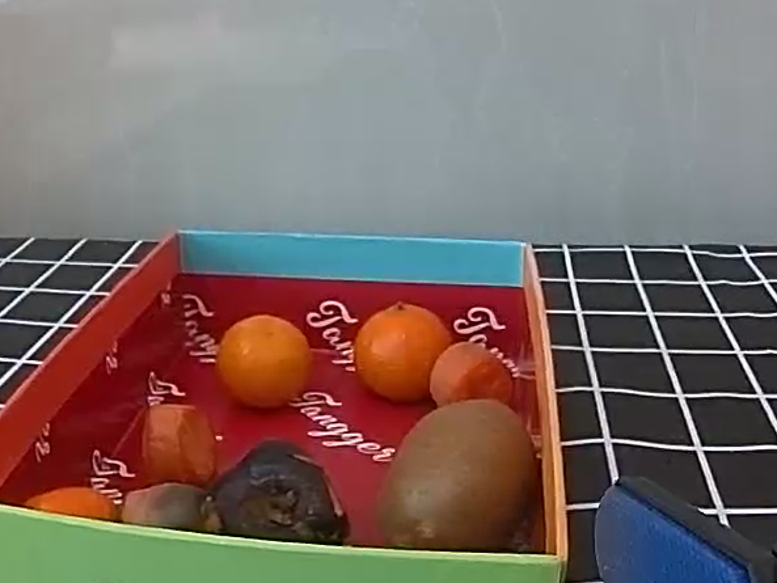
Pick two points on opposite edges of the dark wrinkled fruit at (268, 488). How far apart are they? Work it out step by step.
Real size ≈ 3.8 cm
Edges: (213, 484), (332, 494)
Apparent size = √((332 - 213)² + (494 - 484)²) = 119 px
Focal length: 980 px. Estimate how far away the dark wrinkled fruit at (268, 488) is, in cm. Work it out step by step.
Depth = focal length · real size / apparent size = 980 · 3.8 / 119 = 31.3 cm
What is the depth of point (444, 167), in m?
0.644
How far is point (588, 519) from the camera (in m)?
0.325
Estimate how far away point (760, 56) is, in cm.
58.1
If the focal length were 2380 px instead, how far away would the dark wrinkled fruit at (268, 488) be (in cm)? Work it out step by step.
Depth = focal length · real size / apparent size = 2380 · 3.8 / 119 = 76.0 cm
